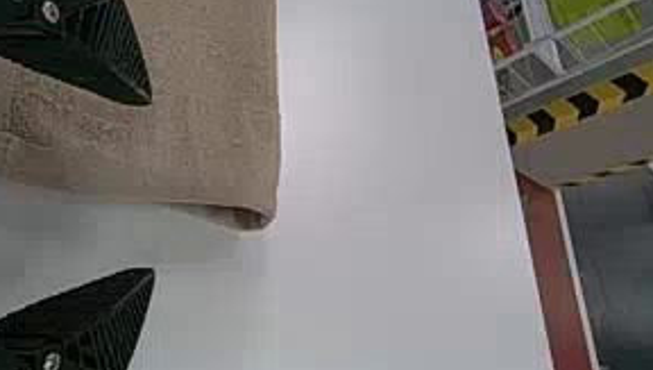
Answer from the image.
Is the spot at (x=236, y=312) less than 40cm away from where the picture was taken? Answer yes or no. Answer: Yes
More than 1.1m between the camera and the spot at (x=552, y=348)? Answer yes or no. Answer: Yes
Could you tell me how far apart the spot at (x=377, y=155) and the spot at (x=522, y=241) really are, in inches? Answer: Approx. 9.0in
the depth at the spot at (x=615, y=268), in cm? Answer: Approx. 341.0cm
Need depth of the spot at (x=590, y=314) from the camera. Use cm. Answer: Approx. 279.8cm
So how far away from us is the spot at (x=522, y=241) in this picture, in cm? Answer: Approx. 51.9cm
